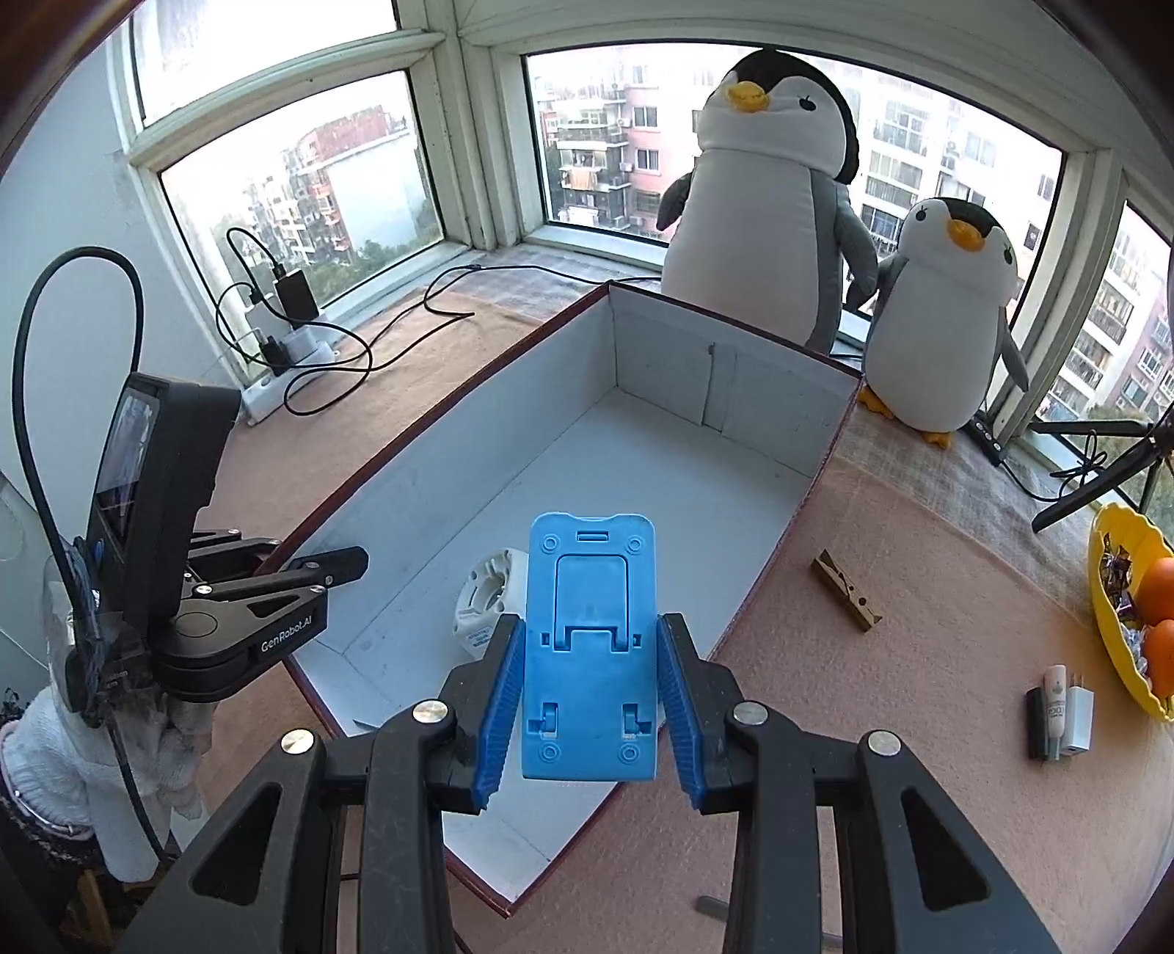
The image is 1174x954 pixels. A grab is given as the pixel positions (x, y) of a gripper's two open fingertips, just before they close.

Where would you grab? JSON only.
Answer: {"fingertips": [[825, 606], [858, 580]]}

